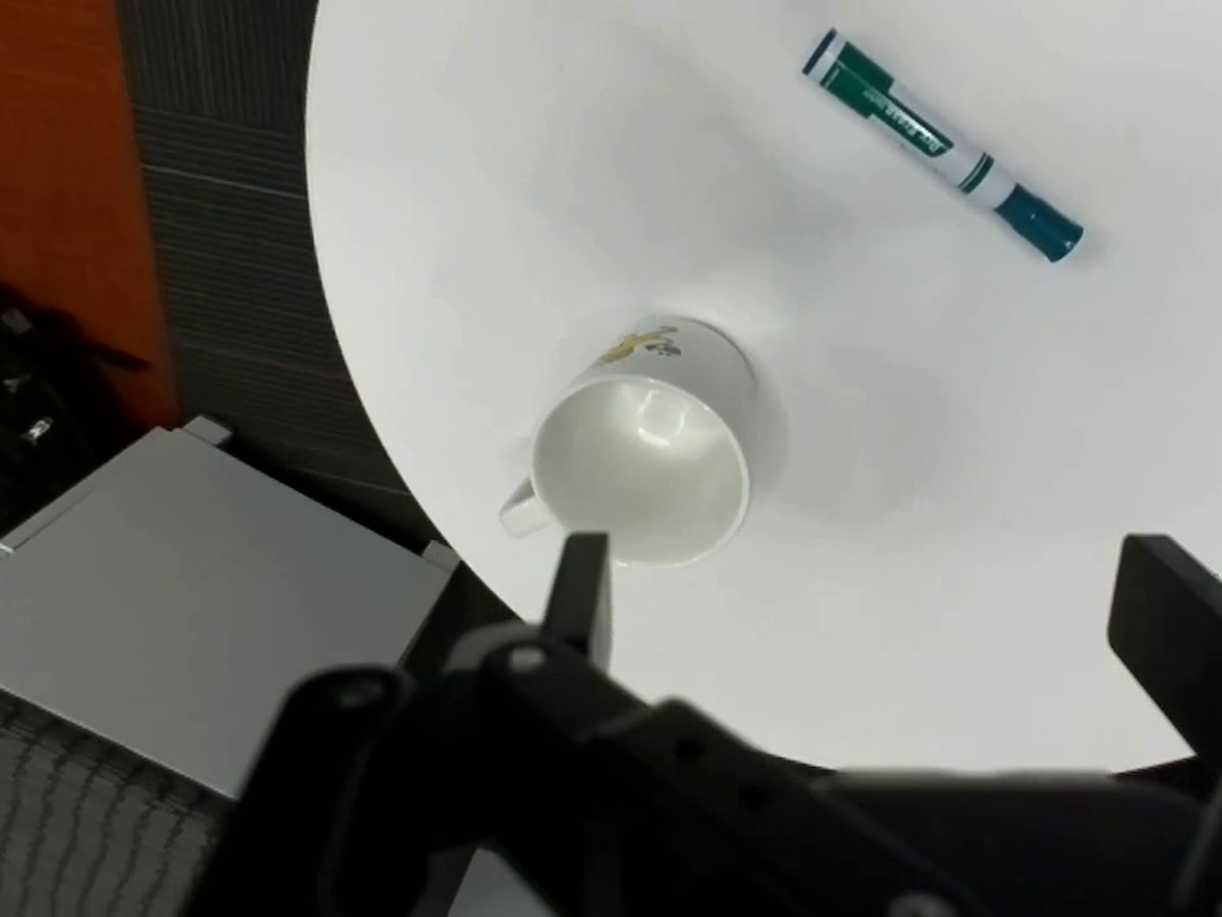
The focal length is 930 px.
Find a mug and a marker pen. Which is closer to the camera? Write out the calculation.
Mug: at (644, 434), depth ≈ 47.5 cm
Marker pen: at (848, 74), depth ≈ 36.2 cm
Depths: 36.2 < 47.5
Closer to the camera: marker pen
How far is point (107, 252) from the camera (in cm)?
127.1
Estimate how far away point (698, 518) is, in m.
0.426
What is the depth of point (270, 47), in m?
1.101
